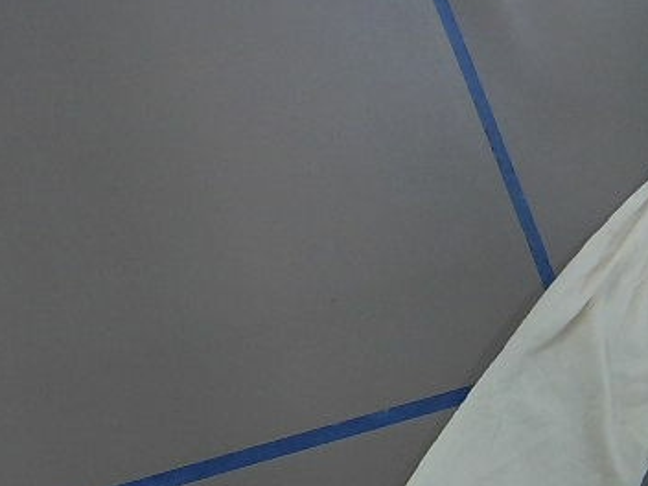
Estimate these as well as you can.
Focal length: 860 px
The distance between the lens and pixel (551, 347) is 55.0 centimeters.
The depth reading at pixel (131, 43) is 57.4 centimeters.
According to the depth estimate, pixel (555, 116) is 61.5 centimeters from the camera.
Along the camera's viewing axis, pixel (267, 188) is 55.6 centimeters out.
